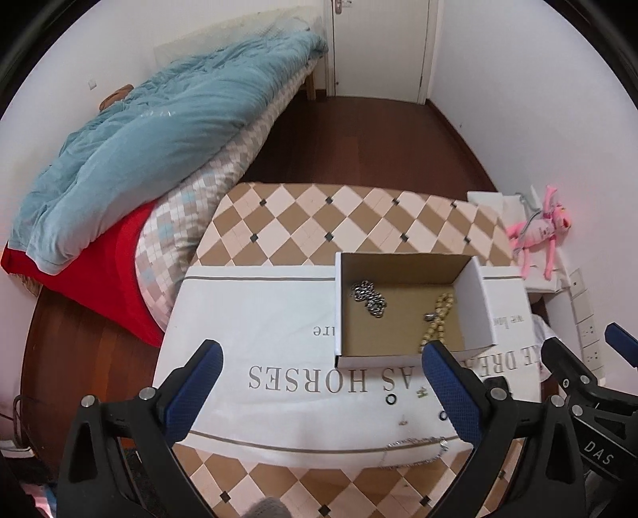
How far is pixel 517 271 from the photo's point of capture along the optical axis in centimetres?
33.4

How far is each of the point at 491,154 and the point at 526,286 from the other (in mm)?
868

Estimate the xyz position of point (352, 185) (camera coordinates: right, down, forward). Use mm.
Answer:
(154, -417, 1137)

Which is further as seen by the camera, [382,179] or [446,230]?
[382,179]

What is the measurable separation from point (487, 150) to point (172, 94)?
168.7cm

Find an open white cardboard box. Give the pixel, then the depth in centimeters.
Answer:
[338, 311], 24.1 centimeters

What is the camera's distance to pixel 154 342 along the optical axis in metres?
0.504

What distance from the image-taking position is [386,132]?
1.439 meters

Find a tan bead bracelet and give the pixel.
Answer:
[437, 319]

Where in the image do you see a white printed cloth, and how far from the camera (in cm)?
[255,319], 31.5 cm

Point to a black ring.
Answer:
[392, 399]

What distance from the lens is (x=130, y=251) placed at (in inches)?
13.20

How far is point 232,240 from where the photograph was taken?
38.8 cm

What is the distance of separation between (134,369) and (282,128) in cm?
166.6

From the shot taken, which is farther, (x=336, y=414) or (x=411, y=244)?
(x=411, y=244)

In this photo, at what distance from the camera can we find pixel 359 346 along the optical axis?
11.44 inches

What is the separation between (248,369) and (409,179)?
1200 mm

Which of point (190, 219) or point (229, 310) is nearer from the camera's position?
point (229, 310)

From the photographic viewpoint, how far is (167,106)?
0.384m

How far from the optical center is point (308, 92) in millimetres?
1756

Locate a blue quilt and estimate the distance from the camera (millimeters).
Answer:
(140, 152), 330 millimeters

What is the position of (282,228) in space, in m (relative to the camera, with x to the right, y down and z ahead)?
(-0.063, -0.069, 0.396)

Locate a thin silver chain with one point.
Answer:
(415, 448)
